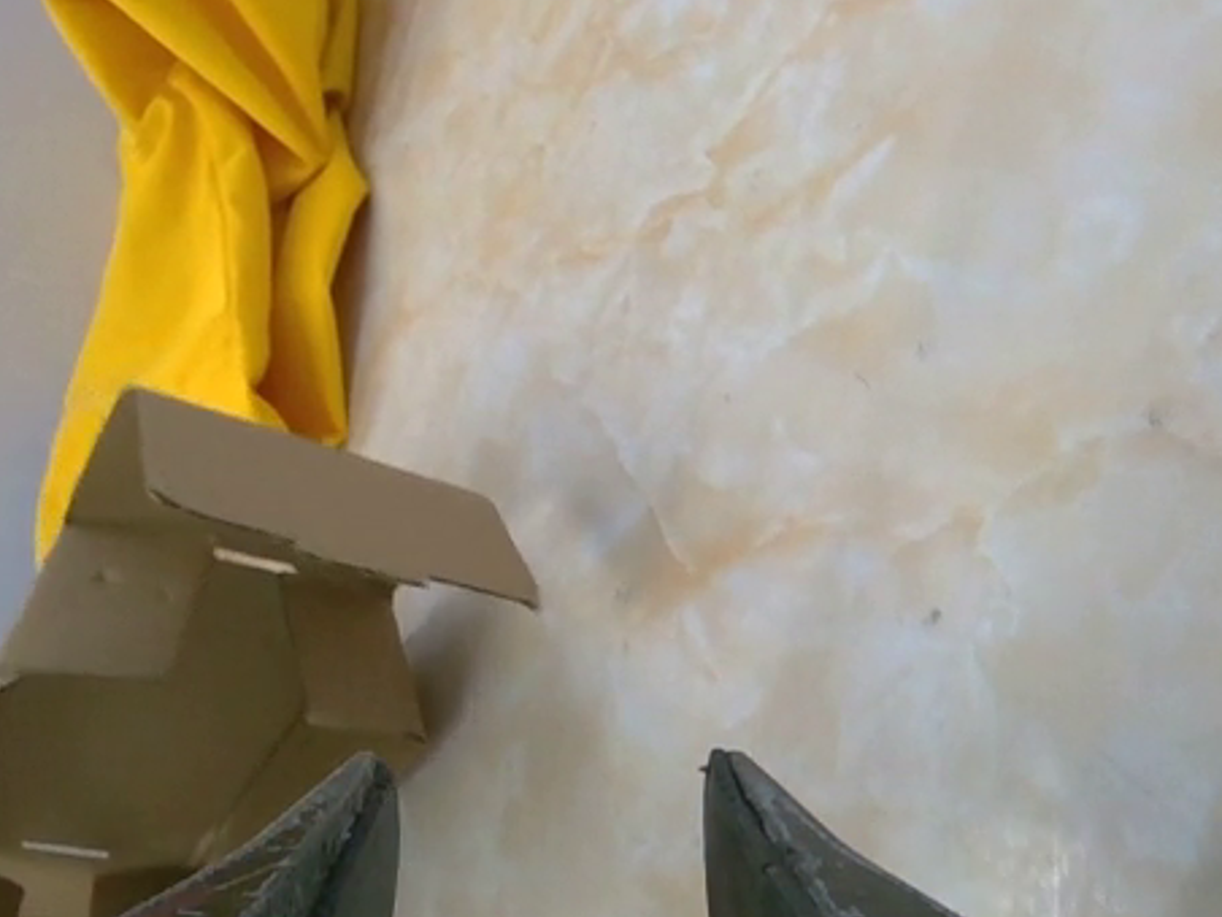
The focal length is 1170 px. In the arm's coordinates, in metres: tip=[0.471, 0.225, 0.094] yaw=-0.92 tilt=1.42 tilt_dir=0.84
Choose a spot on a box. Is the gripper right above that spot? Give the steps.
Box: pixel (204, 674)
Where the gripper would land: (911, 865)
Error right in the picture: about -0.157 m
Error up in the picture: about 0.069 m
Picture right, in the arm's axes = (cos(yaw), sin(yaw)) = (cos(-0.92), sin(-0.92)) = (0.606, -0.796)
Picture up, in the arm's axes = (-sin(yaw), cos(yaw)) = (0.796, 0.606)
Move = error right * picture right + error up * picture up = -0.157 * (0.606, -0.796) + 0.069 * (0.796, 0.606) = (-0.040, 0.167) m
Goal = tip + move = (0.471, 0.225) + (-0.040, 0.167) = (0.431, 0.392) m
Length of the move = sqrt((-0.040)^2 + 0.167^2) = 0.172 m
Lined up (within 0.02 m)? 0.172 >= 0.02, so no
